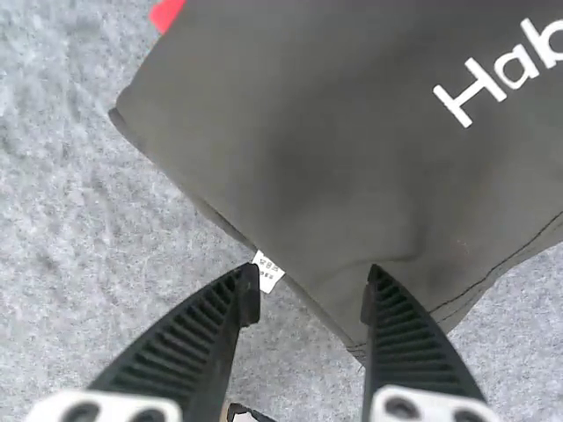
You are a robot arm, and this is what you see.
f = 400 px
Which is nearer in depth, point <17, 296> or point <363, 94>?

point <363, 94>

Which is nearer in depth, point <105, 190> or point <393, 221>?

point <393, 221>

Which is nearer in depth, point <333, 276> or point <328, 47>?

point <328, 47>

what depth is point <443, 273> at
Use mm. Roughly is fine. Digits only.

160

